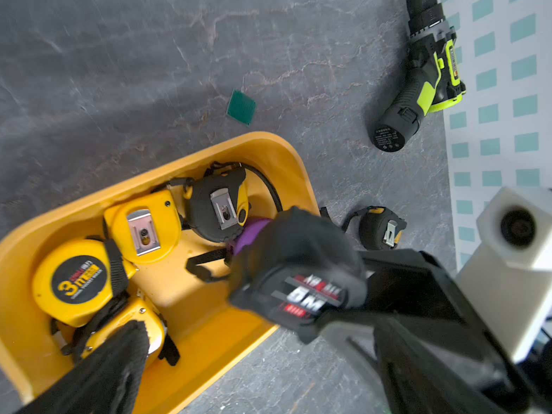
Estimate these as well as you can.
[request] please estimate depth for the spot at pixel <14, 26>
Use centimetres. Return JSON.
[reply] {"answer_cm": 16.1}
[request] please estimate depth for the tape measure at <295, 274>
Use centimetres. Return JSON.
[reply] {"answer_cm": 12.0}
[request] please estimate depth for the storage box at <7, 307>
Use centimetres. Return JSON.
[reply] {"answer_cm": 13.4}
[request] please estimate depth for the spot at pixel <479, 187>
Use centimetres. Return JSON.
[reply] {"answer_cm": 53.0}
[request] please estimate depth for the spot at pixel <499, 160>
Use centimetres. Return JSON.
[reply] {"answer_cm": 49.9}
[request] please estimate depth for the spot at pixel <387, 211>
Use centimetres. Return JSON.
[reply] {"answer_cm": 36.0}
